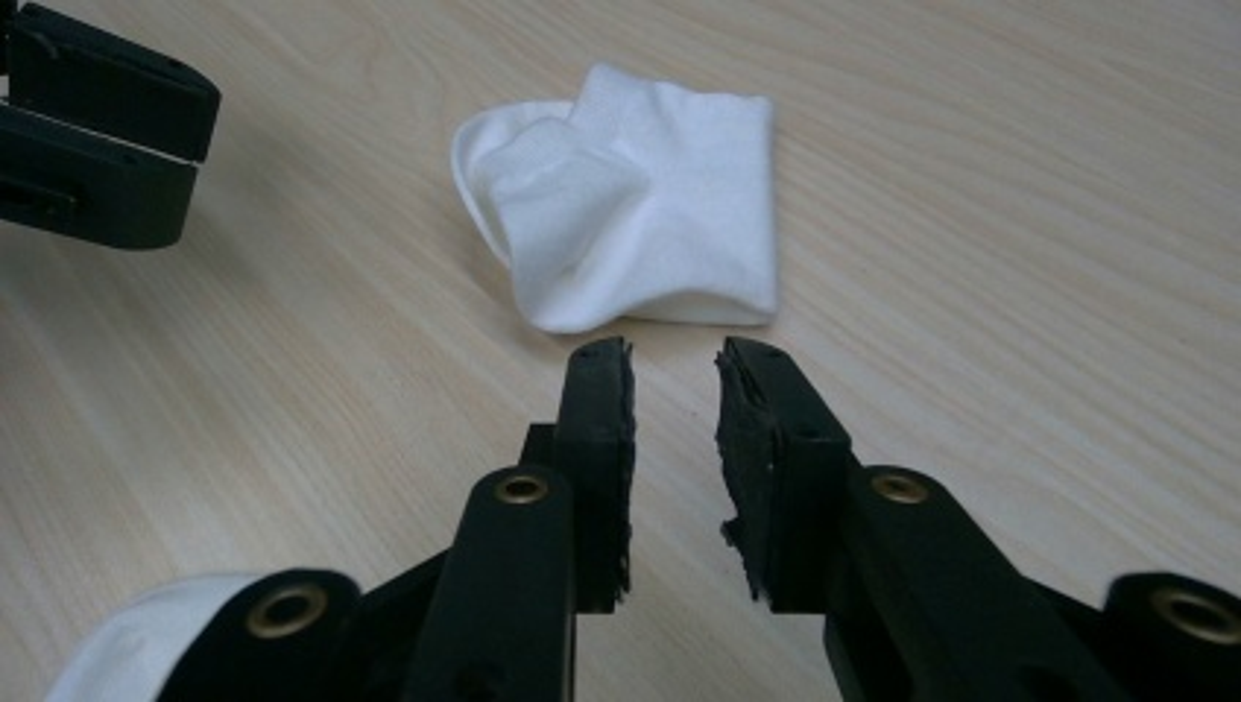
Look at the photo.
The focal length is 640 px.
Not the length, the width: how wide is the folded sock near x=630, y=200? -> 87 millimetres
Estimate the distance between the camera and the folded sock near x=630, y=200. -> 177 millimetres
In this picture, how far from the camera is the flat sock near x=139, y=627? -> 139 millimetres
What is the true 3D distance from the folded sock near x=630, y=200 to the flat sock near x=139, y=627? -> 155 millimetres
